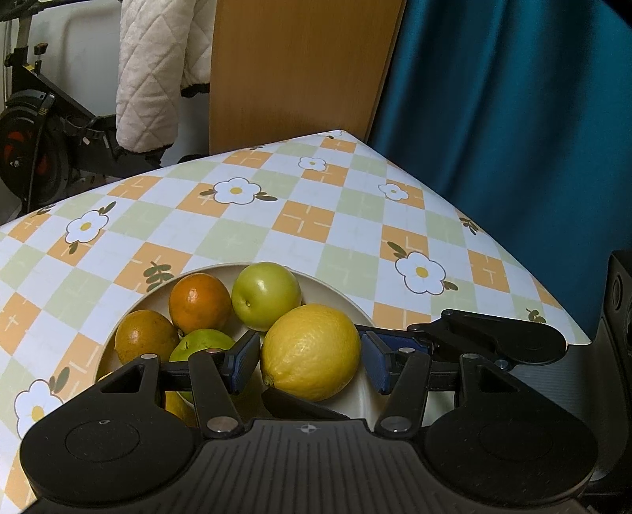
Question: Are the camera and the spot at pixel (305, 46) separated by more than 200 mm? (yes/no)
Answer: yes

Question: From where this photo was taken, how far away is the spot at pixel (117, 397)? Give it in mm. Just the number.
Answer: 61

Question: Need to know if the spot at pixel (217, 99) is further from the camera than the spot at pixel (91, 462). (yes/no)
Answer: yes

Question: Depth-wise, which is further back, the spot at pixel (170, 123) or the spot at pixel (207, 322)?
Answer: spot at pixel (170, 123)

